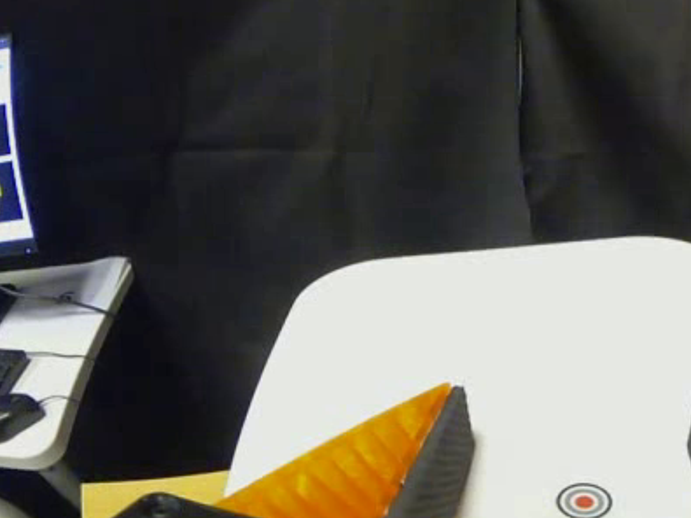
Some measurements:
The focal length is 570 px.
Q: Report the depth value at the spot at pixel <342, 350>.
A: Approx. 0.219 metres.
Q: What distance is the spot at pixel <530, 322> from the camera at?
A: Approx. 0.208 metres.
Q: So how far away from us is the spot at pixel <251, 133> in this picture?
A: Approx. 0.722 metres.
Q: Depth reading at the spot at pixel <562, 317>?
A: Approx. 0.206 metres.
Q: Is the spot at pixel <132, 7> or is the spot at pixel <683, 105> the farther one from the camera?
A: The spot at pixel <132, 7>.
Q: need distance the spot at pixel <132, 7> to the spot at pixel <562, 317>
A: Approx. 0.719 metres.
Q: Measure the spot at pixel <342, 350> to the spot at pixel <683, 105>, straight line.
A: Approx. 0.410 metres.
Q: Depth of the spot at pixel <273, 517> from the viewer?
A: Approx. 0.101 metres.
